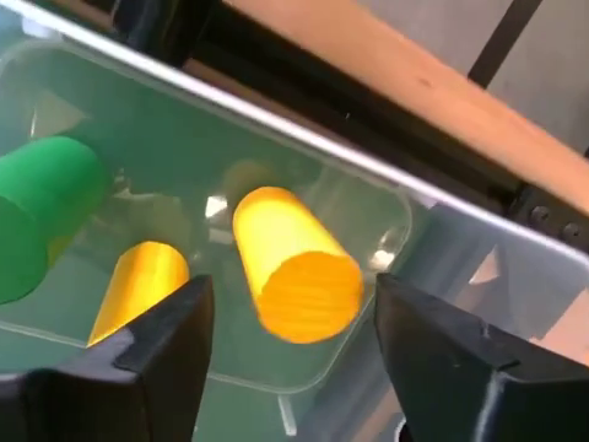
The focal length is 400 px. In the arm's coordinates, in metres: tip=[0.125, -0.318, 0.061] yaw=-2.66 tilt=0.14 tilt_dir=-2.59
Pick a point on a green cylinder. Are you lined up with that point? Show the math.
Green cylinder: at (0, 221)
Going straight down, the gripper lands at: (299, 288)
Offset right in the picture ≈ -0.069 m
Offset up in the picture ≈ 0.025 m
Picture right, in the arm's axes = (cos(yaw), sin(yaw)) = (cos(-2.66), sin(-2.66)) = (-0.886, -0.463)
Picture up, in the arm's axes = (-sin(yaw), cos(yaw)) = (0.463, -0.886)
Move = offset right × picture right + offset up × picture up = -0.069 × (-0.886, -0.463) + 0.025 × (0.463, -0.886) = (0.073, 0.010) m
Goal = tip + move = (0.125, -0.318) + (0.073, 0.010) = (0.198, -0.308) m
Length of the move = √(0.073² + 0.010²) = 0.074 m
Lined up (within 0.02 m)? 0.074 ≥ 0.02, so no
